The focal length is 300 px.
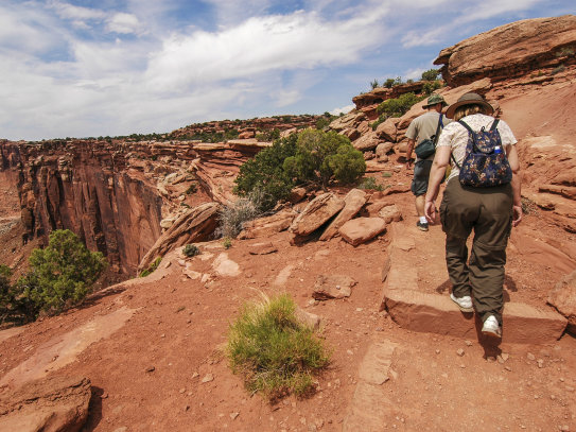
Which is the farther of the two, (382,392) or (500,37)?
(500,37)

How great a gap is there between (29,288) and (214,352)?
27.2 ft

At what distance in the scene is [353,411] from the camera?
2.45 meters

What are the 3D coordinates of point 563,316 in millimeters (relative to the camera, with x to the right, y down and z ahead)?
(2631, 960, 2889)

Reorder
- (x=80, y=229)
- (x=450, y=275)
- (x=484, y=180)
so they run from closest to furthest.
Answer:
(x=484, y=180) → (x=450, y=275) → (x=80, y=229)

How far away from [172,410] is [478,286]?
10.8ft

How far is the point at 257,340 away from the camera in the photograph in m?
3.17

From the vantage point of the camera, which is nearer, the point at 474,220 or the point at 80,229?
the point at 474,220

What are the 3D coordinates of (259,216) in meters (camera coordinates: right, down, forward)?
(-1.05, 0.00, 10.85)

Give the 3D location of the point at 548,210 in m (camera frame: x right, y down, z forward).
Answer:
(3.64, -0.08, 4.23)

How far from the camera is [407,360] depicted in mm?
2942

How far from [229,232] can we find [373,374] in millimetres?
8189

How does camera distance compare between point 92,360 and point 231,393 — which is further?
point 92,360

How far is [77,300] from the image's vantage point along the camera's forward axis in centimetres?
832

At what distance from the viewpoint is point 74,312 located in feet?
25.2

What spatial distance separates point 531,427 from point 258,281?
464cm

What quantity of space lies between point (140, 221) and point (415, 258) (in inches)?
1080

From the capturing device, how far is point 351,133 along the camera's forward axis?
1910 centimetres

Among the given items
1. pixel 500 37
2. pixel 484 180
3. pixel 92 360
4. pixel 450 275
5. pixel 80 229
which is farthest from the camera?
pixel 80 229

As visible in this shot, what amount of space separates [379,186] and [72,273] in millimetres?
9550

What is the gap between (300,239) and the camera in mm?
7465

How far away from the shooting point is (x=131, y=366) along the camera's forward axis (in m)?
4.08

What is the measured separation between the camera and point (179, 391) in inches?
130
